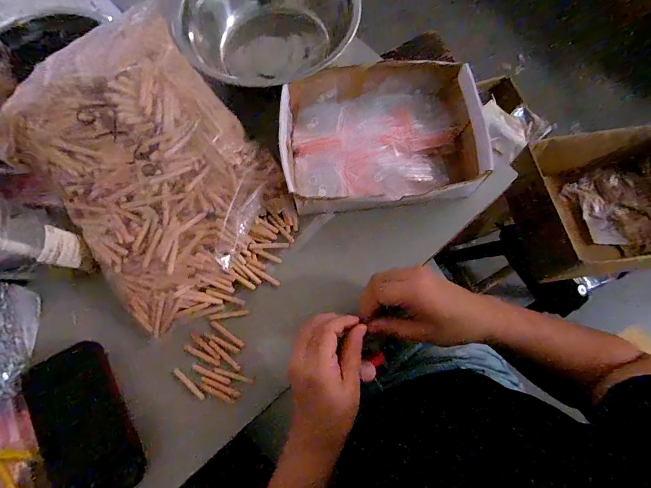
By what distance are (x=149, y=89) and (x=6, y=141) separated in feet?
0.494

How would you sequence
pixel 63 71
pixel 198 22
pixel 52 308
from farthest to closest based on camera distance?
pixel 198 22
pixel 52 308
pixel 63 71

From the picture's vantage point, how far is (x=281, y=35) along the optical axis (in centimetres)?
50.4

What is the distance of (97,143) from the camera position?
33.4 centimetres

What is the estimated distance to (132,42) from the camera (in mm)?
357

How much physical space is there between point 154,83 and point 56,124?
105 mm

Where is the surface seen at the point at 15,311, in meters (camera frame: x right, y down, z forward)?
(-0.377, 0.082, 0.385)

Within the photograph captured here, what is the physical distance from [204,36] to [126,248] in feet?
1.055

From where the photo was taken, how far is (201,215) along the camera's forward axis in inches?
15.05

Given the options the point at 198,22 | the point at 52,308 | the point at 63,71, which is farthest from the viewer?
the point at 198,22

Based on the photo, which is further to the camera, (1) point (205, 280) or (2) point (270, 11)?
(2) point (270, 11)

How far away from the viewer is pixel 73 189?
34.2cm

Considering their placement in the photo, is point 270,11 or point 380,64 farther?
point 270,11

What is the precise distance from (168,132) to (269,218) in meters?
0.149

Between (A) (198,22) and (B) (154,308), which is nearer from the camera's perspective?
(B) (154,308)

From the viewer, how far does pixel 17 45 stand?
36.6 centimetres

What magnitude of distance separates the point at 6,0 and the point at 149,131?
0.480 meters

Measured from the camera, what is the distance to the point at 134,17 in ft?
1.199

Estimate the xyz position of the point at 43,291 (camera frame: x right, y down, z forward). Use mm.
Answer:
(-350, 59, 393)

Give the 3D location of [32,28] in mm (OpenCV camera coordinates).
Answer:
(-348, -256, 376)

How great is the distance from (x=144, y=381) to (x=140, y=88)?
395mm

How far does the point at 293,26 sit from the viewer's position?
1.632ft

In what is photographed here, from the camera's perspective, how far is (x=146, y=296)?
369mm
